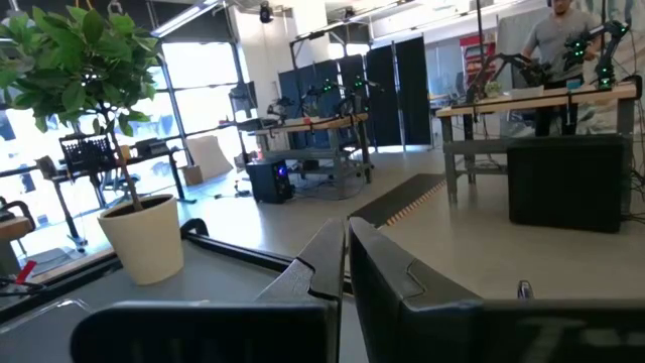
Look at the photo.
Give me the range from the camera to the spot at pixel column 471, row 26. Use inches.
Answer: 178.3in
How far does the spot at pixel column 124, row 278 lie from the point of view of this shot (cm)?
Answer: 63.3cm
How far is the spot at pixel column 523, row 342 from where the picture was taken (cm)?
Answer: 3.5cm
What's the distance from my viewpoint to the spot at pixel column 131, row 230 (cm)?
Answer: 56.2cm
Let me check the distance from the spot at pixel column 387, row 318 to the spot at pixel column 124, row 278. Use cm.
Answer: 70.8cm
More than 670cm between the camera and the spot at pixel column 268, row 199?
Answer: no
